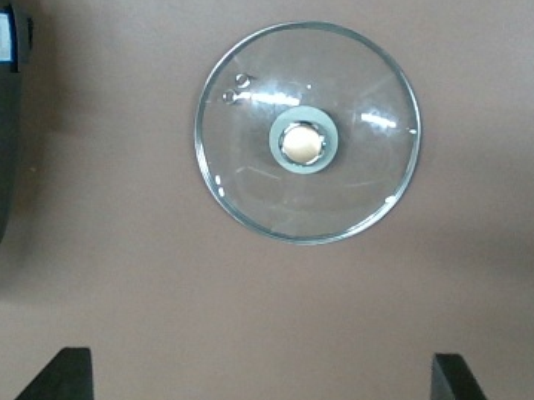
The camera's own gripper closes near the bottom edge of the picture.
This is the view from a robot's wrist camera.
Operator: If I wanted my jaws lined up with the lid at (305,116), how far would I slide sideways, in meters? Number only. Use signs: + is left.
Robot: -0.016
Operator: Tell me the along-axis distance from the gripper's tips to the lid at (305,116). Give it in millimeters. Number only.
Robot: 437
